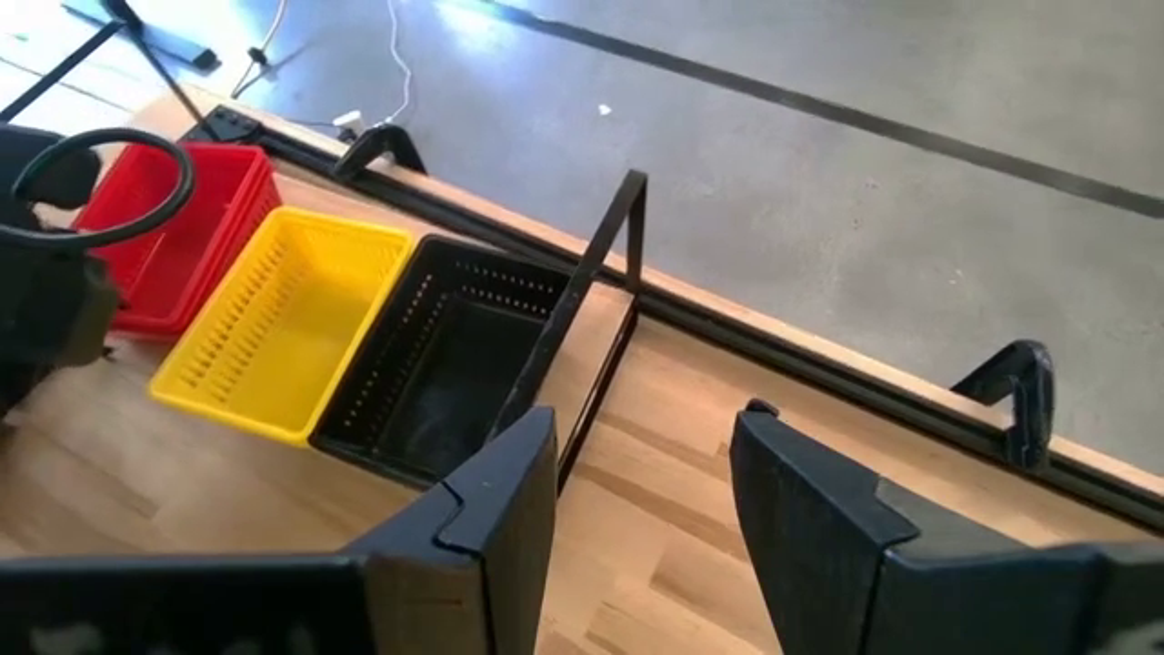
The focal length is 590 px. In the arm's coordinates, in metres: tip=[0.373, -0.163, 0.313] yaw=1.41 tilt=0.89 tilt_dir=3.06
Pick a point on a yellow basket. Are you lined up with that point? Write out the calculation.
Yellow basket: at (282, 319)
Where the gripper would land if lowered straight down: (655, 603)
Offset right in the image ~ -0.289 m
Offset up in the image ~ 0.204 m
Image right, in the arm's axes = (cos(yaw), sin(yaw)) = (cos(1.41), sin(1.41)) = (0.160, 0.987)
Image up, in the arm's axes = (-sin(yaw), cos(yaw)) = (-0.987, 0.160)
Move = offset right * image right + offset up * image up = -0.289 * (0.160, 0.987) + 0.204 * (-0.987, 0.160) = (-0.248, -0.253) m
Target = tip + move = (0.373, -0.163) + (-0.248, -0.253) = (0.125, -0.416) m
Distance to move = sqrt((-0.248)**2 + (-0.253)**2) = 0.354 m
Lined up (within 0.02 m)? 0.354 >= 0.02, so no
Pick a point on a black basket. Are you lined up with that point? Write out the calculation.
Black basket: at (446, 364)
Where the gripper would land if lowered straight down: (655, 603)
Offset right in the image ~ -0.142 m
Offset up in the image ~ 0.151 m
Image right, in the arm's axes = (cos(yaw), sin(yaw)) = (cos(1.41), sin(1.41)) = (0.160, 0.987)
Image up, in the arm's axes = (-sin(yaw), cos(yaw)) = (-0.987, 0.160)
Move = offset right * image right + offset up * image up = -0.142 * (0.160, 0.987) + 0.151 * (-0.987, 0.160) = (-0.172, -0.116) m
Target = tip + move = (0.373, -0.163) + (-0.172, -0.116) = (0.201, -0.279) m
Distance to move = sqrt((-0.172)**2 + (-0.116)**2) = 0.207 m
Lined up (within 0.02 m)? 0.207 >= 0.02, so no
